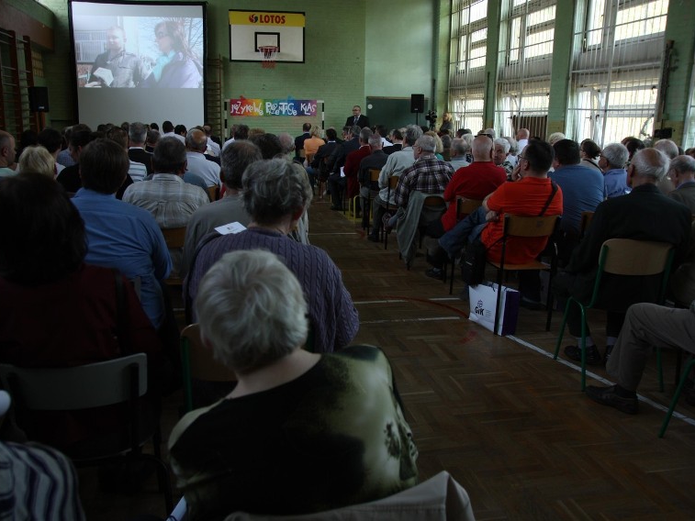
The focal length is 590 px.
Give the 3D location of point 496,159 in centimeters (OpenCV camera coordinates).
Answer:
(177, -121, 700)

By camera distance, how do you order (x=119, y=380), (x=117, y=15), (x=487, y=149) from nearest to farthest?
1. (x=119, y=380)
2. (x=487, y=149)
3. (x=117, y=15)

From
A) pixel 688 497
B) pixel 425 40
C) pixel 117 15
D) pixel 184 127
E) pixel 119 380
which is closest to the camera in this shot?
pixel 119 380

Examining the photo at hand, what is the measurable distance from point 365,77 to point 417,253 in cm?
1039

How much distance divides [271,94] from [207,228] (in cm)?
1256

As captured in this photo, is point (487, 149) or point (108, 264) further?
point (487, 149)

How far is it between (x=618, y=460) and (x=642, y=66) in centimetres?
807

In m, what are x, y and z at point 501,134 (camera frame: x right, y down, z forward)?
(3.52, -2.88, 13.41)

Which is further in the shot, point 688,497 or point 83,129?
point 83,129

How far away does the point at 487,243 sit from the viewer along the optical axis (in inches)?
162

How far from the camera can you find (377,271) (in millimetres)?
5543

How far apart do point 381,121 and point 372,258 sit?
10444 millimetres

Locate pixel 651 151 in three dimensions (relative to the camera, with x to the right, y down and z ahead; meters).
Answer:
(1.63, -0.58, 3.16)

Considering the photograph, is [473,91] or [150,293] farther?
[473,91]

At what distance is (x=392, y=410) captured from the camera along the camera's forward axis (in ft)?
3.88

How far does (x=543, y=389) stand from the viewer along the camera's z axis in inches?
123

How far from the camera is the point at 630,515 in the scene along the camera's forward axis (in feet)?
6.95

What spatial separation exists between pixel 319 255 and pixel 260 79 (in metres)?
13.6

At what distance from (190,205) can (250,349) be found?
248 centimetres

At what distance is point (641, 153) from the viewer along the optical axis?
3.18 meters

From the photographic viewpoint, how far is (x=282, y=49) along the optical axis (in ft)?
46.6

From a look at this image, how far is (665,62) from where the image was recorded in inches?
324

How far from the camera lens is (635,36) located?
29.7ft
